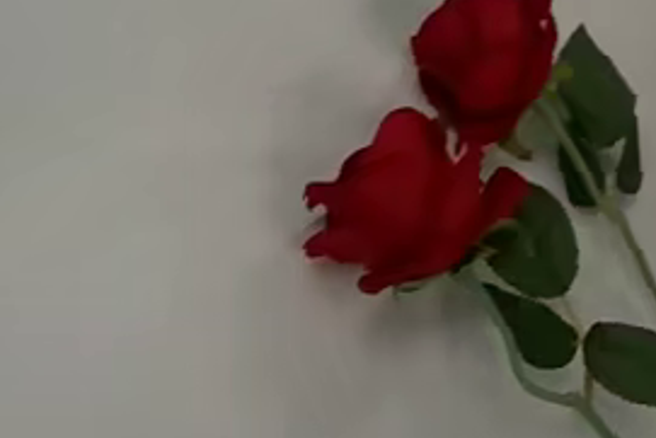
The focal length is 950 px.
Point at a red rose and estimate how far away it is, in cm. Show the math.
Location: (403, 204)
Edge pixels: (342, 263), (469, 148)
Size in pixels = sqrt((469 - 342)**2 + (263 - 148)**2) = 171 px
Actual size ~ 7.3 cm
Depth = focal length * actual size / size in pixels = 950 * 7.3 / 171 = 40.6 cm
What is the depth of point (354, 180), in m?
0.381
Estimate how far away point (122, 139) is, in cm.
40.5
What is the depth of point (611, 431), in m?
0.443
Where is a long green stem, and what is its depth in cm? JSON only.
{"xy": [543, 107], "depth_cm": 49.0}
